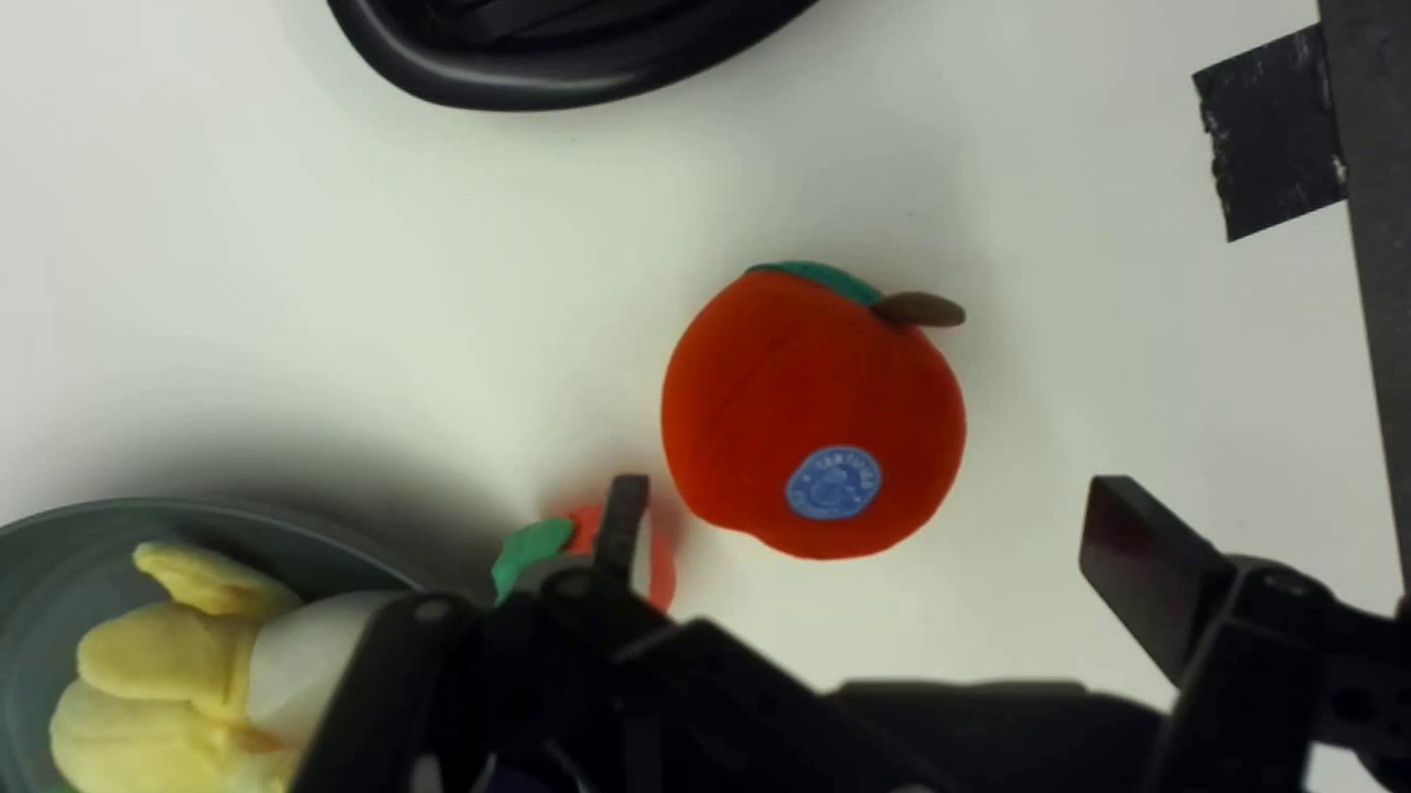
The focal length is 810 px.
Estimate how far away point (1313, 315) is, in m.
0.243
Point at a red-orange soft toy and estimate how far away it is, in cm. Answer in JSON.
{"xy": [810, 400], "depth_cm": 19.4}
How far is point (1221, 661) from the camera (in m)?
0.092
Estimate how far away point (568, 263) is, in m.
0.249
